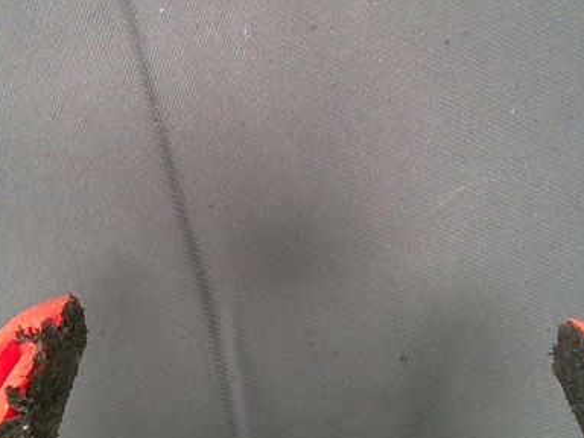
distance from the spot at pixel (286, 120) to the spot at pixel (528, 415) in inches? Round it.
approx 4 inches
So how far away from us is the spot at pixel (519, 53) in this picture in inches? Round it.
Roughly 6 inches.
How far away does the spot at pixel (123, 218) sit from the point where this was shot in inches? Round it.
It's roughly 6 inches from the lens.
Looking at this photo, what's the depth of the spot at pixel (136, 134) in inches? Round it.
Around 5 inches.
What's the depth to the spot at pixel (528, 415) in inches? Round it.
It's roughly 7 inches from the lens.
how far is it the spot at pixel (519, 53) to the spot at pixel (272, 435)
In inches, please. Round it.
Roughly 5 inches.
Distance of the spot at pixel (286, 120) from the lens in inches? Round it.
About 6 inches.
